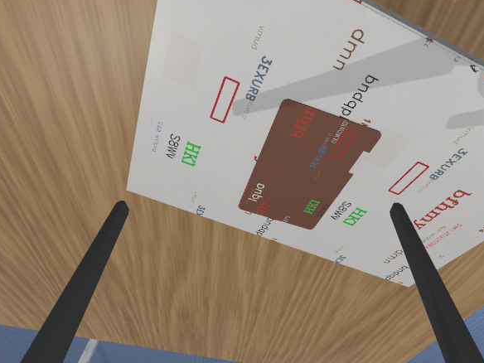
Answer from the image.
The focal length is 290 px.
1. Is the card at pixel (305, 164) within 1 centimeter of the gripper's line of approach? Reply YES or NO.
NO
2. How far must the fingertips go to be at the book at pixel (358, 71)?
That's about 7.4 centimeters.
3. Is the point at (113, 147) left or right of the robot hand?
Looks like left.
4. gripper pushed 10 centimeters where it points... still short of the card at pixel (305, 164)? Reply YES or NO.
NO
